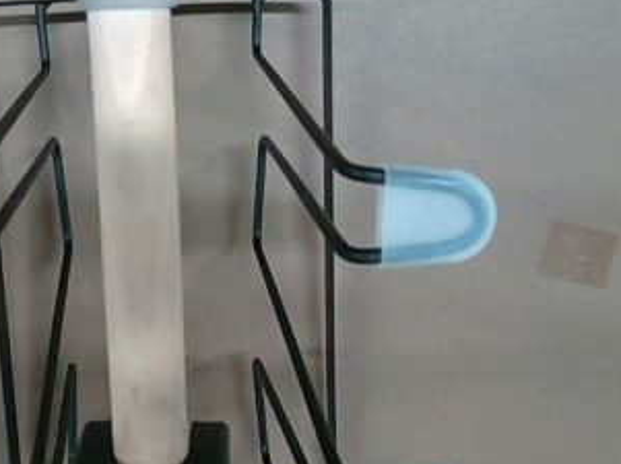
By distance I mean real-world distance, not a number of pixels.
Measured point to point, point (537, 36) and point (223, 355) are 18.3 cm apart.
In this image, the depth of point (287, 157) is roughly 32.5 cm.
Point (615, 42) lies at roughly 33.6 cm from the camera.
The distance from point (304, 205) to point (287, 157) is 2.1 cm.
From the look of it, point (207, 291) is 33.0 cm from the camera.
